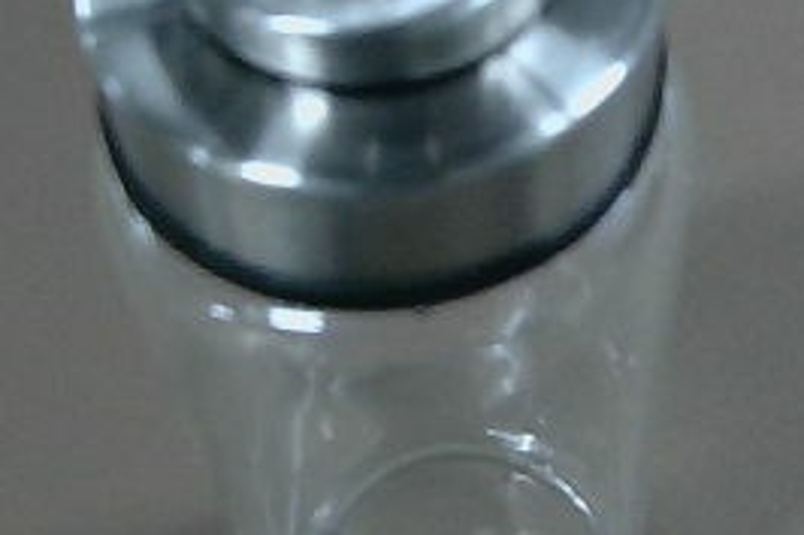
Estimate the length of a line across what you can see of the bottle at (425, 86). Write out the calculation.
True size ≈ 4.8 cm
Edge pixels: (101, 124), (665, 58)
Size in pixels = √((665 - 101)² + (124 - 58)²) = 568 px
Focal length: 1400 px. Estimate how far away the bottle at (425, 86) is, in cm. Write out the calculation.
Distance from the camera = focal length × true size / size in pixels = 1400 × 4.8 / 568 = 11.8 cm
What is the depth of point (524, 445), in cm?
14.2
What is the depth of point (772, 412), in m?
0.272
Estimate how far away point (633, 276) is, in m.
0.141
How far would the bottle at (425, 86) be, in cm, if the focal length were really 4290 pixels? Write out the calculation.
Distance from the camera = focal length × true size / size in pixels = 4290 × 4.8 / 568 = 36.3 cm
